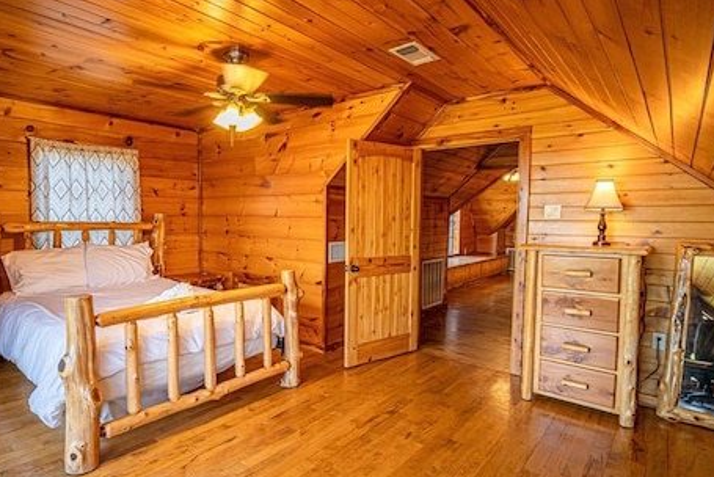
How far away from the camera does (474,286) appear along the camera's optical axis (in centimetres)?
821

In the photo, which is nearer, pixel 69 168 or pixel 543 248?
pixel 543 248

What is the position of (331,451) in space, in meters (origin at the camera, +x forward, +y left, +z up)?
(2.34, 0.15, -1.19)

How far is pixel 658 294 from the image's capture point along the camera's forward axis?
317cm

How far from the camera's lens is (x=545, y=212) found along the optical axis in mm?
3545

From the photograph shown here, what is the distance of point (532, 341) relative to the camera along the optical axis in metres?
3.18

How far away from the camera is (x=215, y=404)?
2.81 m

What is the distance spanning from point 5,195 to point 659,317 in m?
5.24

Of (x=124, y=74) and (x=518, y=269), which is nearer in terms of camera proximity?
(x=124, y=74)

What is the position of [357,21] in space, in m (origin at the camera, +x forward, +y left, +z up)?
(2.33, 0.02, 1.17)

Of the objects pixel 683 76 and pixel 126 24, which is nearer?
pixel 683 76

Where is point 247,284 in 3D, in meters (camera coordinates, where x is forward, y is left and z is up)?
(4.58, 1.24, -0.52)

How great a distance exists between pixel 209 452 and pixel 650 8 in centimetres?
253

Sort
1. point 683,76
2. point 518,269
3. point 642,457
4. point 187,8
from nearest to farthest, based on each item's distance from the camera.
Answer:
point 683,76 → point 187,8 → point 642,457 → point 518,269

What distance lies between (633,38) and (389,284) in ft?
9.50

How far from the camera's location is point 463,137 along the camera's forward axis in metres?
3.91

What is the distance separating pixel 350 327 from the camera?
11.9ft

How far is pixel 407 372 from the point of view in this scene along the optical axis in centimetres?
362

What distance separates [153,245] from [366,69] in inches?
113

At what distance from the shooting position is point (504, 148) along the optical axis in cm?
579

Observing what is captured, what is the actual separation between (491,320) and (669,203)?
2.78 metres

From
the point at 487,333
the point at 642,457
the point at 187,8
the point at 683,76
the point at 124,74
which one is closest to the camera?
the point at 683,76

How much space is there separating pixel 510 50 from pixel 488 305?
4412mm
